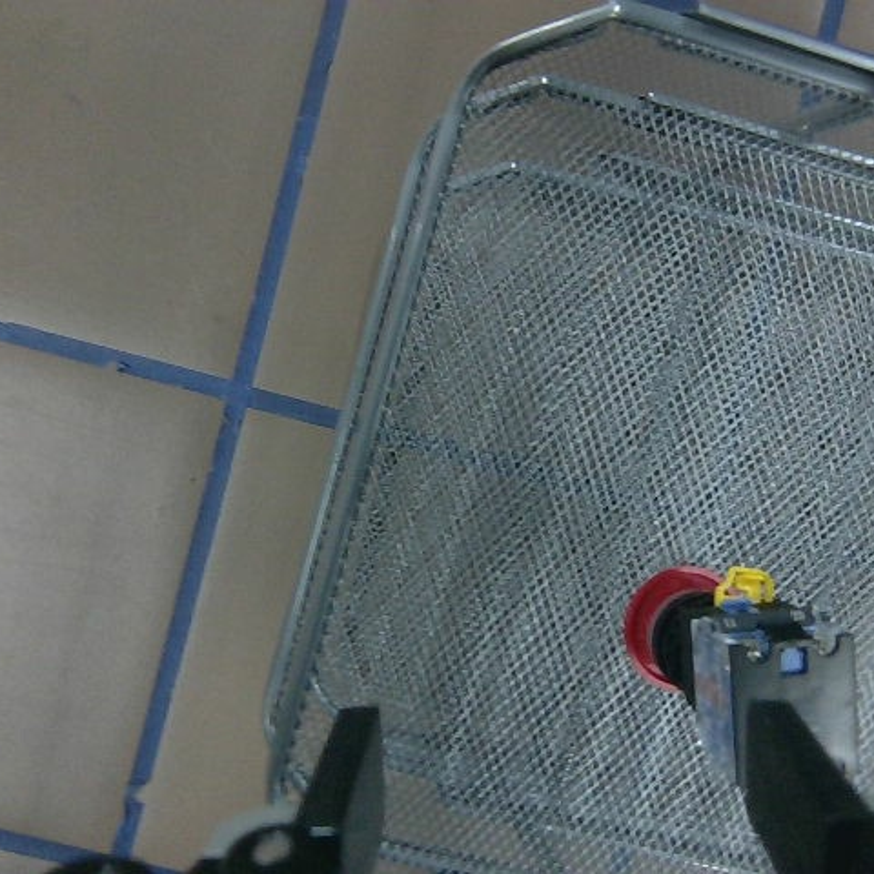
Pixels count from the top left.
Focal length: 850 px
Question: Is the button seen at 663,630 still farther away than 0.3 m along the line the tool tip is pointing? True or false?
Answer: False.

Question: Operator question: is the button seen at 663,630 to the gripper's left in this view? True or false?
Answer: False.

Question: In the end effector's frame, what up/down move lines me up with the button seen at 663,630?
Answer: Down: 0.033 m.

